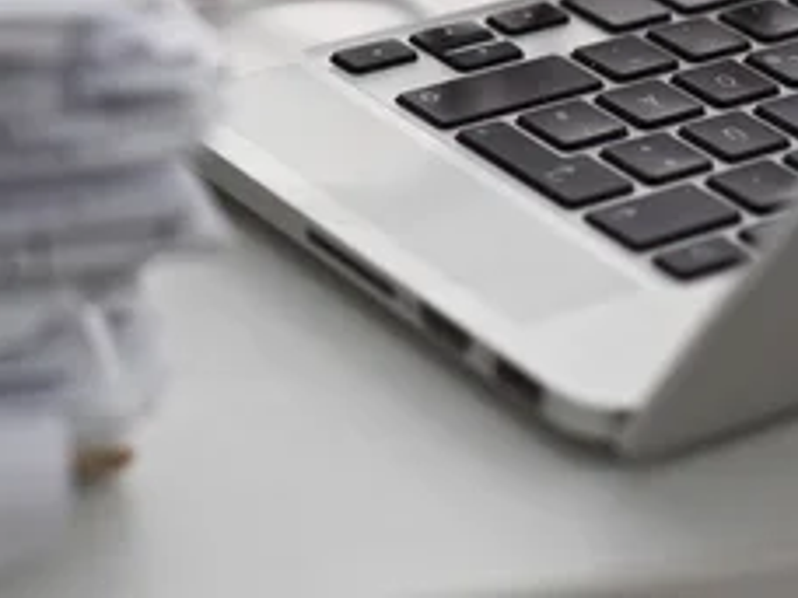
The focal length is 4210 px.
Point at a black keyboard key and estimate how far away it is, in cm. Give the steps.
Position in the image: (498, 92)
Opposite edges: (400, 106), (593, 75)
Size in pixels = sqrt((593 - 400)^2 + (106 - 75)^2) = 195 px
Physical size: about 3.6 cm
Distance from the camera = focal length * physical size / size in pixels = 4210 * 3.6 / 195 = 77.7 cm
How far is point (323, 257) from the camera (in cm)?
75.3
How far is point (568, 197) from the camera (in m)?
0.75
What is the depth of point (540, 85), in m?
0.79
